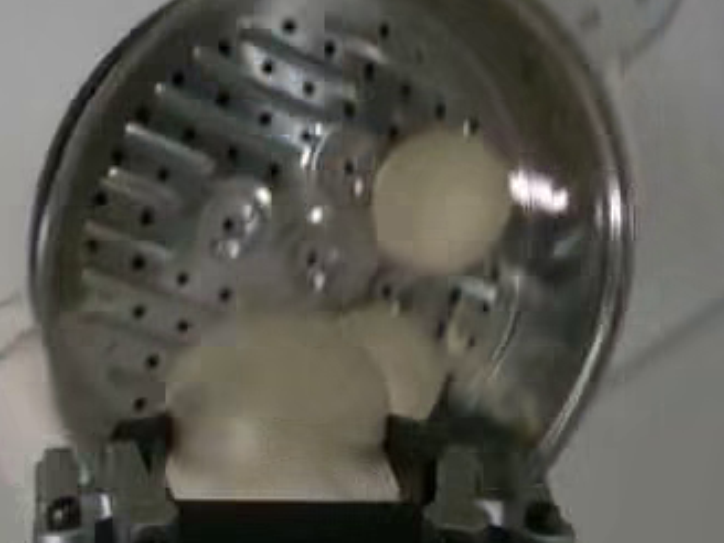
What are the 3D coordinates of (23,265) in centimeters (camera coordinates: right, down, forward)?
(-22.5, -0.3, 45.2)

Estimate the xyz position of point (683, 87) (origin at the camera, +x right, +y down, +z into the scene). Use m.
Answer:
(0.276, -0.161, 0.680)

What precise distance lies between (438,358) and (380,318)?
0.041 metres

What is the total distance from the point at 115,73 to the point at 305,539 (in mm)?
229

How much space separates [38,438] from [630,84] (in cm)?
55.5

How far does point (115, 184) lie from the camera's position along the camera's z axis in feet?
1.109

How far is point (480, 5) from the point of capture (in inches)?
13.65

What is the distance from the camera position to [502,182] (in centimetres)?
40.4

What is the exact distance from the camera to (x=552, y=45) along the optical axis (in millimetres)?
349

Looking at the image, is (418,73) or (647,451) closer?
(418,73)

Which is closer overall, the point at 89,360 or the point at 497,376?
the point at 89,360

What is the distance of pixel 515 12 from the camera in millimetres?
339

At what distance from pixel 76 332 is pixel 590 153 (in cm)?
27.2

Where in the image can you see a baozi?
(292, 405)

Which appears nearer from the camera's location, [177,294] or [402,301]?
[177,294]

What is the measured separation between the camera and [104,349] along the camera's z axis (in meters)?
0.353

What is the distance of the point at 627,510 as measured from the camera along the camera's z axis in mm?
586

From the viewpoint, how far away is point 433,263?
39.9cm
